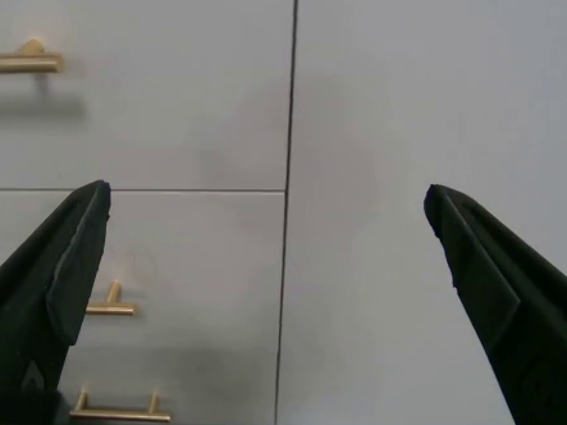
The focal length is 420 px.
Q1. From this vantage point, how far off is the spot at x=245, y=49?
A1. Around 233 millimeters

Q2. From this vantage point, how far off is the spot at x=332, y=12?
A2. Around 224 millimeters

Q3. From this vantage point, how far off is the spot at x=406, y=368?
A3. Around 494 millimeters

